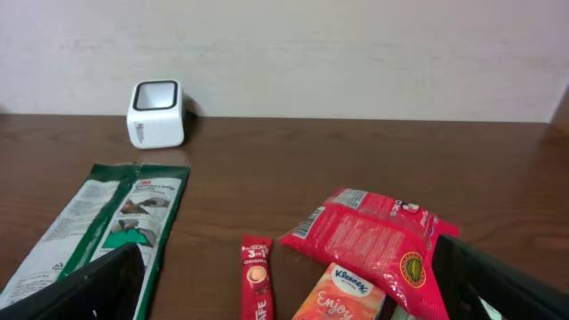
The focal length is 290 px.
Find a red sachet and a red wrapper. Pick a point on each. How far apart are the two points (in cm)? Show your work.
Red sachet: at (370, 232), depth ≈ 27.5 cm
Red wrapper: at (255, 289), depth ≈ 25.7 cm
Gap in the image plane ≈ 11.8 cm
Depth gap = 27.5 - 25.7 = 1.8 cm
Distance = sqrt(gap in the image plane^2 + depth gap^2) = sqrt(11.8^2 + 1.8^2) = 11.9 cm
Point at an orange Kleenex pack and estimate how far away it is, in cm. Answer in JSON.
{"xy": [344, 298], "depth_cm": 23.1}
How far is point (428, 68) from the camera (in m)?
0.549
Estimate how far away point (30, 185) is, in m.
0.406
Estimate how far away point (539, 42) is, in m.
0.518
